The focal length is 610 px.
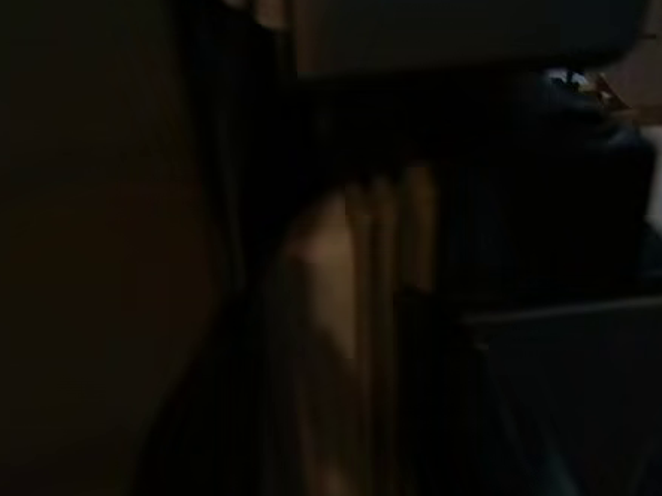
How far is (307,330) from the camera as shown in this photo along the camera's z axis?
9.8 centimetres

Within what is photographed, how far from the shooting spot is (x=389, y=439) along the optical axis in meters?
0.10

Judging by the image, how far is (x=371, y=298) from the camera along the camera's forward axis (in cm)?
10.0

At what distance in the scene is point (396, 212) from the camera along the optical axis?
94mm

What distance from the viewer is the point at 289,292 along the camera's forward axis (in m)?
0.10

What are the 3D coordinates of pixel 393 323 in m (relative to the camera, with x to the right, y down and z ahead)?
(0.010, 0.012, 0.099)

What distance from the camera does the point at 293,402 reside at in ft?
0.33

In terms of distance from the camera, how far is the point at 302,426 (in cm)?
10.0

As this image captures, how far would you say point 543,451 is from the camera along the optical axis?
2.76 inches

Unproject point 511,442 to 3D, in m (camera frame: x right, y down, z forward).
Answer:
(0.021, 0.023, 0.073)

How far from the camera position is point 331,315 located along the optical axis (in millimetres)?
100

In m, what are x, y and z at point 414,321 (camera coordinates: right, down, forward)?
(0.013, 0.012, 0.098)
